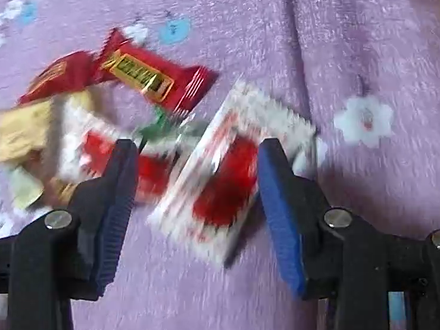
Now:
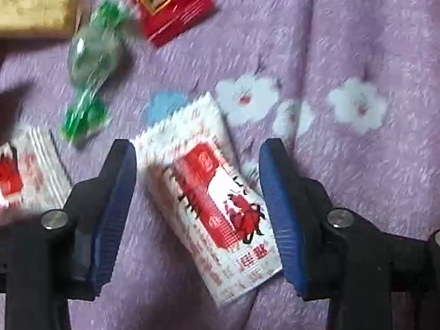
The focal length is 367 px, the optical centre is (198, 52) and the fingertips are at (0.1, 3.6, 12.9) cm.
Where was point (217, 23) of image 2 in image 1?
[220, 87]
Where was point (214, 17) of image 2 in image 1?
[215, 83]
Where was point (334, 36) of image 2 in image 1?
[324, 61]
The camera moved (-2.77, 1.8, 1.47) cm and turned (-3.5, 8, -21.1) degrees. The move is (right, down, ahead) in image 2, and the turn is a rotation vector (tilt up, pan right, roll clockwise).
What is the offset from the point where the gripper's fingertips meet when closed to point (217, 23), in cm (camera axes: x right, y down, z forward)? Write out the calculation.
In image 1: (220, 87)
Lens distortion: small
With the camera's turn undone = (220, 87) rotated by (3.5, -8, 21.1) degrees = (160, 61)
Parallax in x = 160 - 217 = -57 px
Pixels from centre = 160 - 198 = -38 px
Depth = (focal length · move right - pixels from centre · move ahead) / parallax = (367 · (-2.77) - (-38) · 1.47) / (-57) = (-1016.59 - (-55.86)) / (-57) = -960.73 / (-57) = 16.9 cm
Right of the camera = (x - centre x) · depth / focal length = (217 - 198) · 16.9 / 367 = 0.9 cm
Down from the camera = (y - centre y) · depth / focal length = (23 - 52) · 16.9 / 367 = -1.3 cm
Offset = (right, down, depth) - fingertips = (0.9, -1.3, 16.9) - (0.1, 3.6, 12.9) = (0.8, -4.9, 4.0) cm
If I closed now, would that point be between the fingertips? no
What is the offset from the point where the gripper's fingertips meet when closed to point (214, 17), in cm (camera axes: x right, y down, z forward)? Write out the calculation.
In image 1: (215, 83)
Lens distortion: small
With the camera's turn undone = (215, 83) rotated by (3.5, -8, 21.1) degrees = (157, 56)
Parallax in x = 157 - 214 = -57 px
Pixels from centre = 157 - 198 = -41 px
Depth = (focal length · move right - pixels from centre · move ahead) / parallax = (367 · (-2.77) - (-41) · 1.47) / (-57) = (-1016.59 - (-60.27)) / (-57) = -956.32 / (-57) = 16.8 cm
Right of the camera = (x - centre x) · depth / focal length = (214 - 198) · 16.8 / 367 = 0.7 cm
Down from the camera = (y - centre y) · depth / focal length = (17 - 52) · 16.8 / 367 = -1.6 cm
Offset = (right, down, depth) - fingertips = (0.7, -1.6, 16.8) - (0.1, 3.6, 12.9) = (0.6, -5.2, 3.9) cm
If I closed now, would that point be between the fingertips? no
